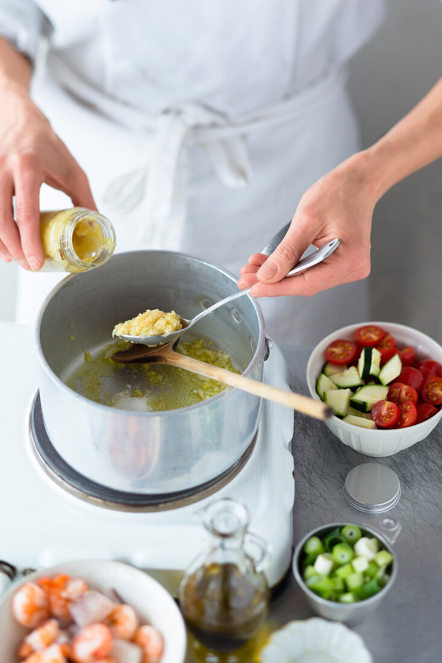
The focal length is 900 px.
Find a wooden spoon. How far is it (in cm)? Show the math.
Location: (222, 377)
Opposite edges: (112, 355), (331, 412)
Apparent size = sqrt((331 - 112)^2 + (412 - 355)^2) = 226 px
True size: about 17.4 cm
Distance from the camera = focal length * true size / apparent size = 900 * 17.4 / 226 = 69.3 cm
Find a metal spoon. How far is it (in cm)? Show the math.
Location: (232, 297)
Opposite edges: (137, 343), (340, 241)
Apparent size = sqrt((340 - 137)^2 + (343 - 241)^2) = 227 px
True size: about 19.4 cm
Distance from the camera = focal length * true size / apparent size = 900 * 19.4 / 227 = 76.9 cm
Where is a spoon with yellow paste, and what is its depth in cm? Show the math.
Location: (176, 324)
Opposite edges: (112, 334), (339, 243)
Apparent size = sqrt((339 - 112)^2 + (334 - 243)^2) = 245 px
True size: about 21.3 cm
Distance from the camera = focal length * true size / apparent size = 900 * 21.3 / 245 = 78.2 cm
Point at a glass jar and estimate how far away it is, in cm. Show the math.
Location: (76, 239)
Opposite edges: (41, 239), (114, 239)
Apparent size = 114 - 41 = 73 px
True size: about 6.3 cm
Distance from the camera = focal length * true size / apparent size = 900 * 6.3 / 73 = 77.7 cm
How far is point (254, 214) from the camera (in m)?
1.097
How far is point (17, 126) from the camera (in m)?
0.855
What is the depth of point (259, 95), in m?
1.014
